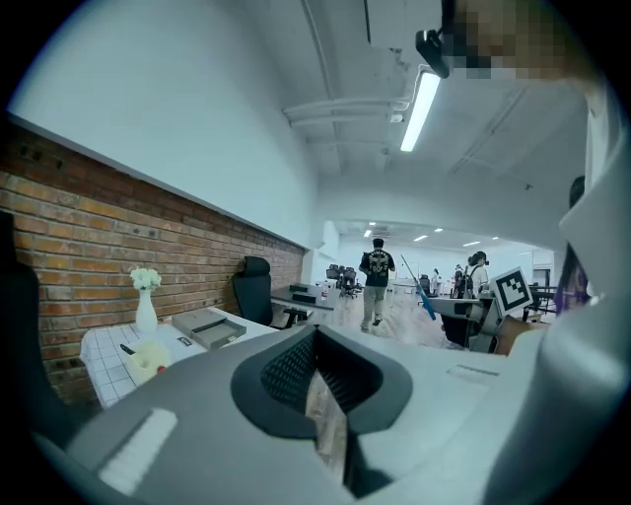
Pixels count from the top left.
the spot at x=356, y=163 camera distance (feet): 9.3
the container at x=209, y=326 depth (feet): 2.0
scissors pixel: Can't see any scissors
